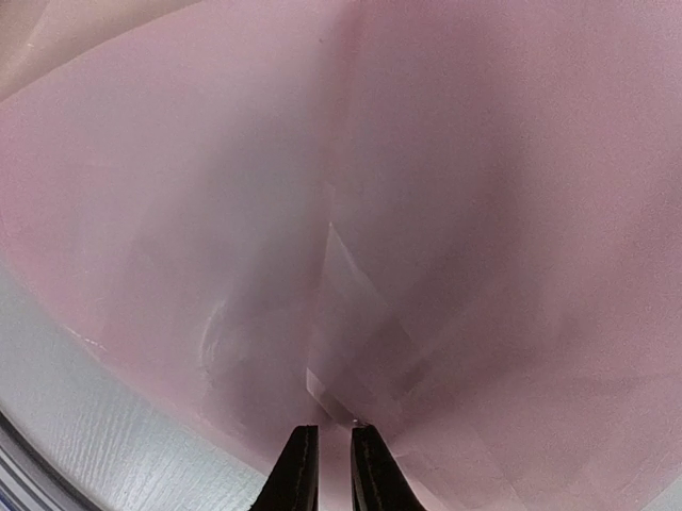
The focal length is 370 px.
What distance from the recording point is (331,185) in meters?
0.098

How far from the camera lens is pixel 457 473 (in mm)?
104

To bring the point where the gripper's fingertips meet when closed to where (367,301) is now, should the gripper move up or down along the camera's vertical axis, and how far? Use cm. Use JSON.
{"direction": "up", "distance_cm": 3.9}

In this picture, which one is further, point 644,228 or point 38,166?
point 38,166

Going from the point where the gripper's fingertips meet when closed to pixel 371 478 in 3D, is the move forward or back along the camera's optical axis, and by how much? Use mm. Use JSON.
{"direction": "back", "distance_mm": 25}

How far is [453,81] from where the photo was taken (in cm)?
9.0

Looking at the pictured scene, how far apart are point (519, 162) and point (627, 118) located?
0.045m

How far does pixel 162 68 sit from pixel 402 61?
75mm

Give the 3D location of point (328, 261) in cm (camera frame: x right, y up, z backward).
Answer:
(-0.1, -0.1, -9.9)

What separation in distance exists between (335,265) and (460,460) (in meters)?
0.077

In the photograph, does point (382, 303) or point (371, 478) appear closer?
point (371, 478)

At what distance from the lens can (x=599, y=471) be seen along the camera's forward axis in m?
0.098

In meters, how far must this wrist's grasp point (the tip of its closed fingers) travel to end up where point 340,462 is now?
0.019

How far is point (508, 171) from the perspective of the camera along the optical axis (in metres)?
0.091

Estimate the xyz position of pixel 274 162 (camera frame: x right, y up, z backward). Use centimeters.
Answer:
(-1.6, 2.6, -9.9)

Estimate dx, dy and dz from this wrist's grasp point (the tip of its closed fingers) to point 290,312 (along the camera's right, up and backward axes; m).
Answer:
(-0.014, 0.035, -0.009)

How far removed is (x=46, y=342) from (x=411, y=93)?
166 mm

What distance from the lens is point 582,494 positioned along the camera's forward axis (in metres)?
0.100

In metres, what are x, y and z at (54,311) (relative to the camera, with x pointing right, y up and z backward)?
(-0.111, -0.022, -0.117)

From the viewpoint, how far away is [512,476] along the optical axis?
0.331ft

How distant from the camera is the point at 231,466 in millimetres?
115

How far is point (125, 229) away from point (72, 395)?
81mm

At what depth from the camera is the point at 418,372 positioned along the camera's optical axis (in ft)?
0.327

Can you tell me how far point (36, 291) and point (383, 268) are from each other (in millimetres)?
137
